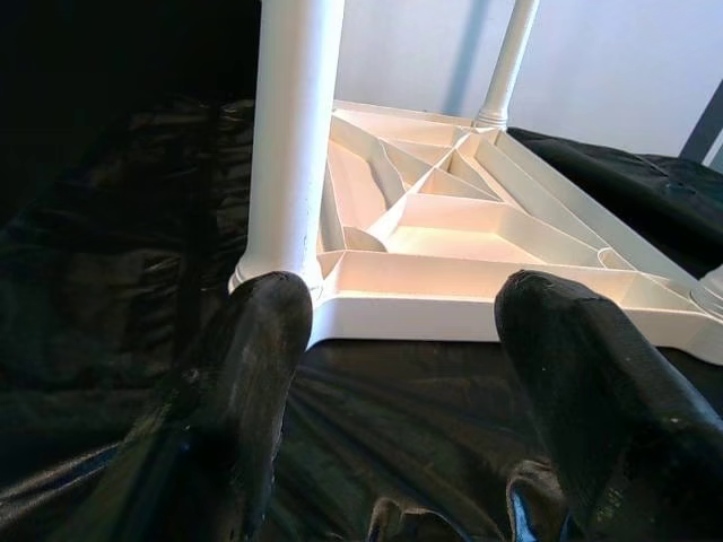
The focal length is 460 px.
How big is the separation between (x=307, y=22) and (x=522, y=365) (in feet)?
0.517

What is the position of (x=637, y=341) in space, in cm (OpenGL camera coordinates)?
(4.1, -1.1, -6.8)

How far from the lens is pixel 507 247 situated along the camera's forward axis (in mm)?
415

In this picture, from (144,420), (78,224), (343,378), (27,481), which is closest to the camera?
(144,420)

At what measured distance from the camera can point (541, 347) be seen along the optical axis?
8.3 cm

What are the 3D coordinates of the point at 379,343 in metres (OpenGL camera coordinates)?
(0.007, -0.045, -0.281)

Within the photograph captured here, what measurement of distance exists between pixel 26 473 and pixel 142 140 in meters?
0.453

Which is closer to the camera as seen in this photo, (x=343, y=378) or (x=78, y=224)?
(x=343, y=378)

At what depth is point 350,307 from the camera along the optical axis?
0.267 metres

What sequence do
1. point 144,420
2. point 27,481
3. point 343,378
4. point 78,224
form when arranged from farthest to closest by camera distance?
point 78,224 > point 343,378 > point 27,481 > point 144,420

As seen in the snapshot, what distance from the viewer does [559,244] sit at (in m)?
0.410

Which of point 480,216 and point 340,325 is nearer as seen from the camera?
point 340,325

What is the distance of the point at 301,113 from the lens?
0.653 feet

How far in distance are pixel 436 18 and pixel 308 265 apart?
718 millimetres

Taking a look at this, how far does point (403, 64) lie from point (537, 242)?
1.772ft

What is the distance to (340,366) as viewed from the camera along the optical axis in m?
0.259

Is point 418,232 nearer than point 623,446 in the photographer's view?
No

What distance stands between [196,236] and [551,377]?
331 millimetres

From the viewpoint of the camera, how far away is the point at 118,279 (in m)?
0.299

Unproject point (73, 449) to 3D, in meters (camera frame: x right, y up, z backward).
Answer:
(-0.124, -0.076, -0.192)

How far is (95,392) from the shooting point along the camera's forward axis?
0.218 meters

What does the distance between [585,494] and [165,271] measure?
0.302 m

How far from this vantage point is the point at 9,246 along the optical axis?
31.7 cm
